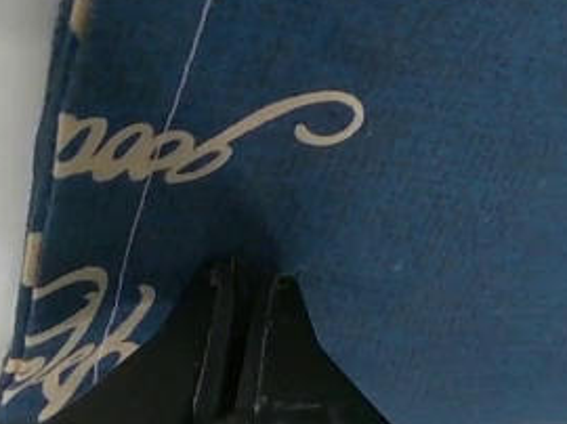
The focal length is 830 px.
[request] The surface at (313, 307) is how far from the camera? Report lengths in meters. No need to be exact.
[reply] 0.15 m
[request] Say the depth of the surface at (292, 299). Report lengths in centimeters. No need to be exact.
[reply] 13 cm
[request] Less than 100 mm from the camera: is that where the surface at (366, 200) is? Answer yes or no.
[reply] no
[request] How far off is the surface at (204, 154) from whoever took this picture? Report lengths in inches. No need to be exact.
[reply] 5 in
